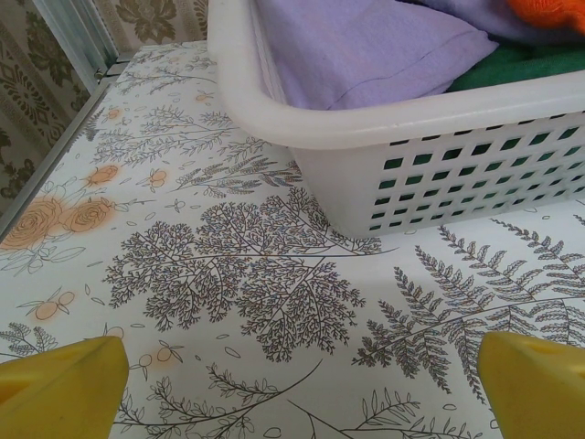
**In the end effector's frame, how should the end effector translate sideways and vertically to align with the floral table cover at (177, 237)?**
Left by 2.9 inches and down by 1.2 inches

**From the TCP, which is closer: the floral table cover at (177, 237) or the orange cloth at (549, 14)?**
The floral table cover

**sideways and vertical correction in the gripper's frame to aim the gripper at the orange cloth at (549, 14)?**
Right by 4.2 inches and up by 3.4 inches

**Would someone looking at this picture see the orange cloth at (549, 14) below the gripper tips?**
No

